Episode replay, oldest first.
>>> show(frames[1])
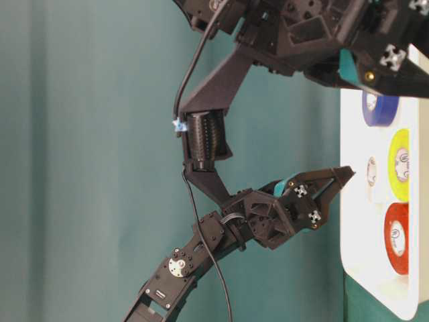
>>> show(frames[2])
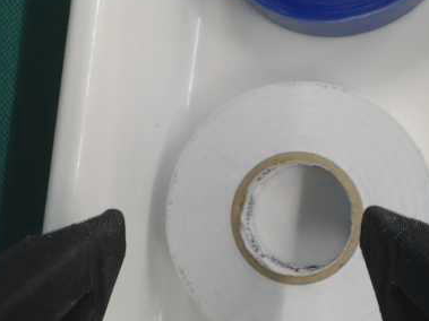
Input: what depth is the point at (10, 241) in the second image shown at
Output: Close to 9.2 inches.
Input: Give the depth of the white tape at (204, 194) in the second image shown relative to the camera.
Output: The camera is 8.1 inches from the white tape at (204, 194) in the second image shown.
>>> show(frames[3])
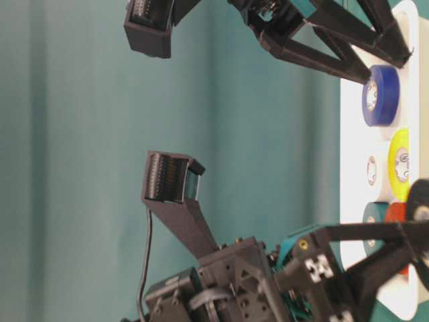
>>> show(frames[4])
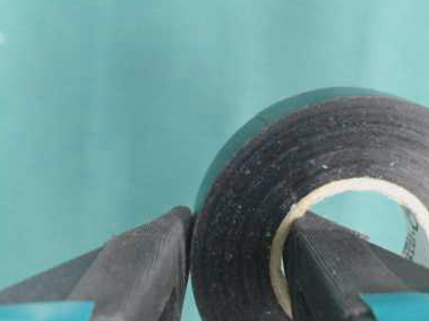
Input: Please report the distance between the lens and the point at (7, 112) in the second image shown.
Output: Roughly 9.3 inches from the viewpoint.
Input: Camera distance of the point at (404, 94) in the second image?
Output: Maybe 8.4 inches.
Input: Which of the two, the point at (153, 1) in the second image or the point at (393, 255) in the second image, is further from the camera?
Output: Farther: the point at (153, 1) in the second image
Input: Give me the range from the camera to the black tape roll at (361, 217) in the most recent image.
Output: The black tape roll at (361, 217) in the most recent image sits about 9.3 inches away.
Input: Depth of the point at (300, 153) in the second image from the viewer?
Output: 7.8 inches from the camera.
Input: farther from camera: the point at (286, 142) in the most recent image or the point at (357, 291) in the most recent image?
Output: That's the point at (286, 142) in the most recent image.
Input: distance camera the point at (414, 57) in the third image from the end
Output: About 8.4 inches.
